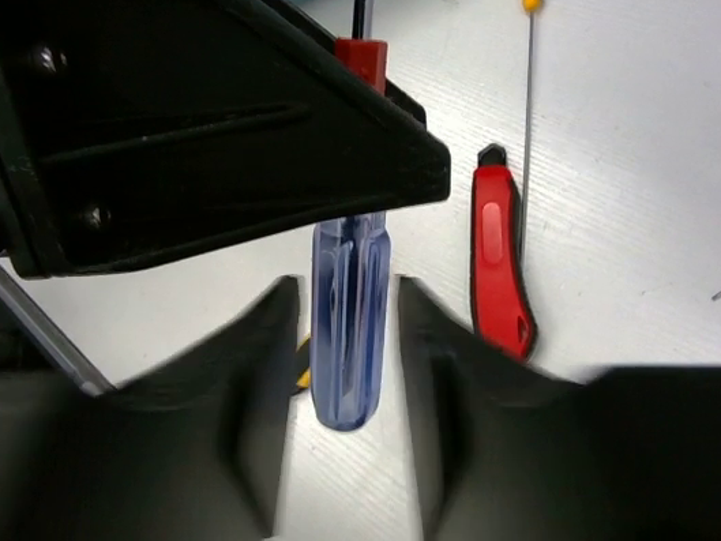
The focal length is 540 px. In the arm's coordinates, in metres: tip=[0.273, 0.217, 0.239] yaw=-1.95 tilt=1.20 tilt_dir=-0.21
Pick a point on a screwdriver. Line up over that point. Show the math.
Screwdriver: pixel (353, 244)
Spot straight below the gripper: (347, 286)
Error right in the image: about 0.009 m
Error up in the image: about 0.008 m
Image right, in the arm's axes = (cos(yaw), sin(yaw)) = (cos(-1.95), sin(-1.95)) = (-0.370, -0.929)
Image up, in the arm's axes = (-sin(yaw), cos(yaw)) = (0.929, -0.370)
Move = error right * image right + error up * image up = 0.009 * (-0.370, -0.929) + 0.008 * (0.929, -0.370) = (0.004, -0.011) m
Target = tip + move = (0.273, 0.217) + (0.004, -0.011) = (0.277, 0.206) m
Length of the move = sqrt(0.004^2 + (-0.011)^2) = 0.012 m
Already lined up (within 0.02 m)? 0.012 < 0.02, so yes
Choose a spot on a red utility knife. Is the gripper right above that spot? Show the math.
Red utility knife: pixel (504, 323)
Spot straight below the gripper: (347, 286)
Error right in the image: about 0.012 m
Error up in the image: about 0.009 m (as if seen from straight overhead; perspective puts the point's pixel below the landing spot)
Image right, in the arm's axes = (cos(yaw), sin(yaw)) = (cos(-1.95), sin(-1.95)) = (-0.370, -0.929)
Image up, in the arm's axes = (-sin(yaw), cos(yaw)) = (0.929, -0.370)
Move = error right * image right + error up * image up = 0.012 * (-0.370, -0.929) + 0.009 * (0.929, -0.370) = (0.004, -0.014) m
Target = tip + move = (0.273, 0.217) + (0.004, -0.014) = (0.277, 0.203) m
Length of the move = sqrt(0.004^2 + (-0.014)^2) = 0.015 m
Lined up (within 0.02 m)? 0.015 < 0.02, so yes
